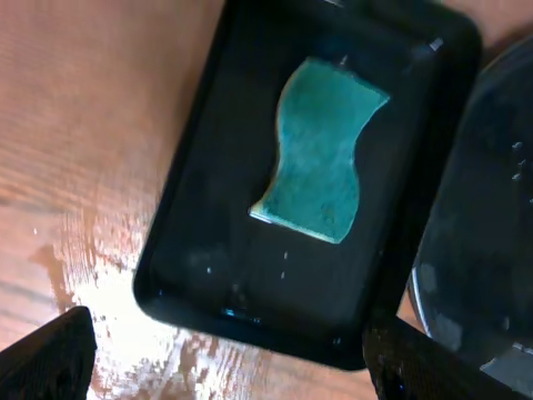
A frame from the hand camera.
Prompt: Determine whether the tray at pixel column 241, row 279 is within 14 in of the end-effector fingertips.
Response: yes

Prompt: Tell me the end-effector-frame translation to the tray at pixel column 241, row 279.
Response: right: 0.4 in, down: 4.1 in, forward: 6.0 in

